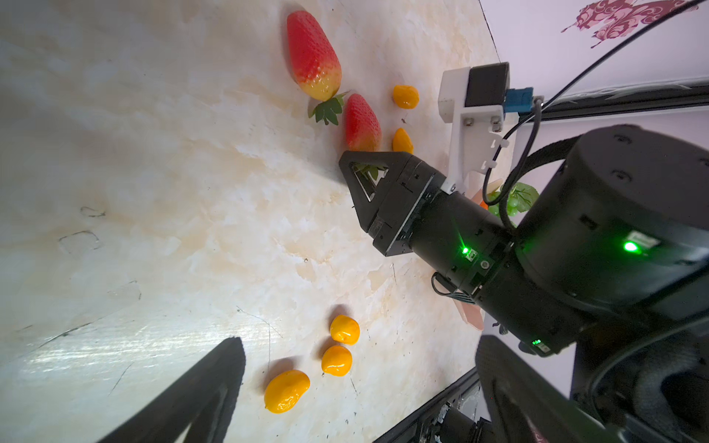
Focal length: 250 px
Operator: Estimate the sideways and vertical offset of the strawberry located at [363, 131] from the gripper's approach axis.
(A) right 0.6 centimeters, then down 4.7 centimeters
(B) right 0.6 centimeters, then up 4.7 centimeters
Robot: (B)
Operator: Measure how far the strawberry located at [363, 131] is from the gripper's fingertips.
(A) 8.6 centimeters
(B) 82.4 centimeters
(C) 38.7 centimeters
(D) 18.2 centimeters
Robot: (D)
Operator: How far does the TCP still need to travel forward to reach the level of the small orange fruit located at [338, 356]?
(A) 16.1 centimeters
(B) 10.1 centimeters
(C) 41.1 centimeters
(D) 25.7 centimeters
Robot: (B)
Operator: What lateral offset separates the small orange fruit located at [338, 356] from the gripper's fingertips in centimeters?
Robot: Left 1.9 centimeters
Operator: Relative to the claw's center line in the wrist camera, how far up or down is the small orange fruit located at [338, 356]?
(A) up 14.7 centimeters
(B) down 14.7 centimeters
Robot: (B)
